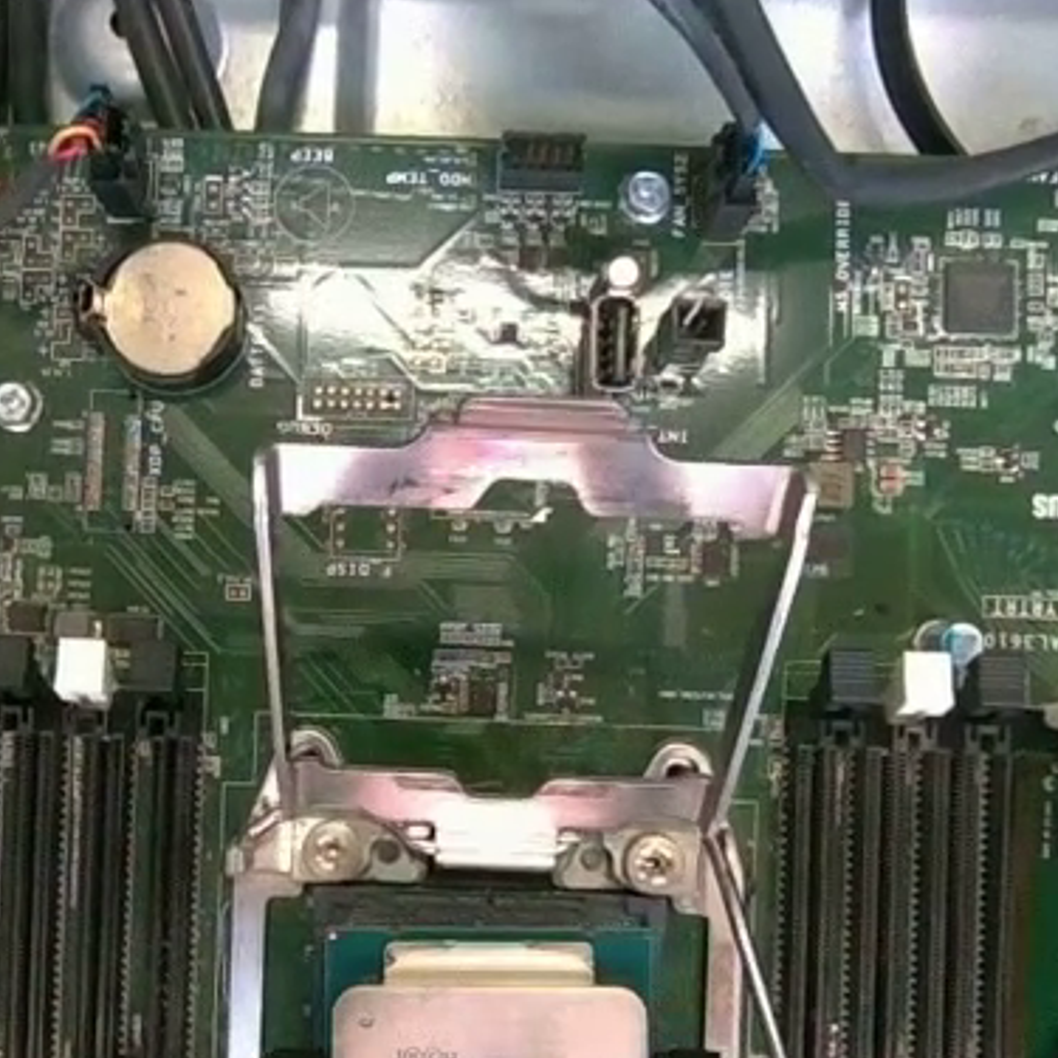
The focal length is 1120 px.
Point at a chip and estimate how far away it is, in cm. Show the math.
Pixel: (980, 292)
Edges: (940, 299), (1017, 299)
Size in the image = 1017 − 940 = 77 px
Actual size ≈ 1.2 cm
Distance from the camera = focal length × actual size ÷ size in the image = 1120 × 1.2 ÷ 77 = 17.5 cm
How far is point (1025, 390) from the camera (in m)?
0.170
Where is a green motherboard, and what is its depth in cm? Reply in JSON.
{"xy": [1056, 413], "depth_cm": 17.0}
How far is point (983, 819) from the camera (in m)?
0.164
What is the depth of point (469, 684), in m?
0.168
